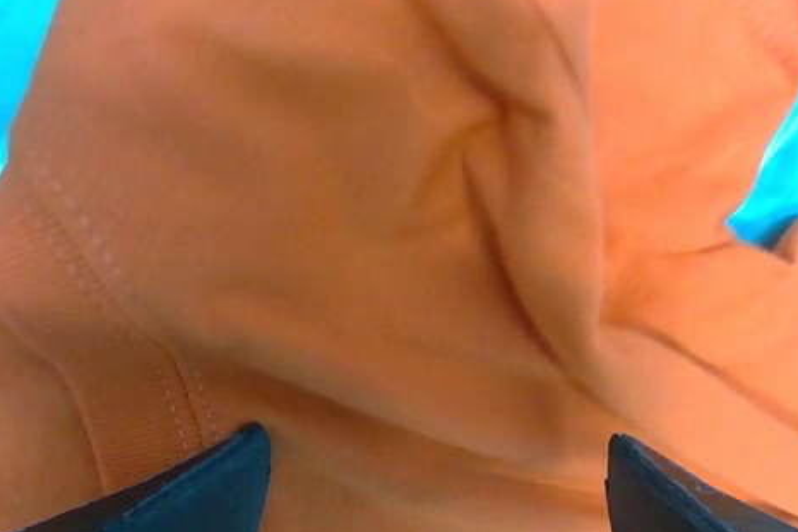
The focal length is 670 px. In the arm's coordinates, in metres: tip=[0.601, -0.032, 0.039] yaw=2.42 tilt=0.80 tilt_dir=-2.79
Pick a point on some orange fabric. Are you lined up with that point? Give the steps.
Orange fabric: pixel (387, 207)
Going straight down, the gripper lands at: (420, 436)
Gap right in the picture: about -0.006 m
Gap up in the picture: about 0.052 m
Picture right, in the arm's axes = (cos(yaw), sin(yaw)) = (cos(2.42), sin(2.42)) = (-0.751, 0.661)
Picture up, in the arm's axes = (-sin(yaw), cos(yaw)) = (-0.661, -0.751)
Move = gap right * picture right + gap up * picture up = -0.006 * (-0.751, 0.661) + 0.052 * (-0.661, -0.751) = (-0.030, -0.043) m
Target = tip + move = (0.601, -0.032) + (-0.030, -0.043) = (0.571, -0.075) m
Distance to move = sqrt((-0.030)^2 + (-0.043)^2) = 0.052 m
Lined up (within 0.02 m)? 0.052 >= 0.02, so no
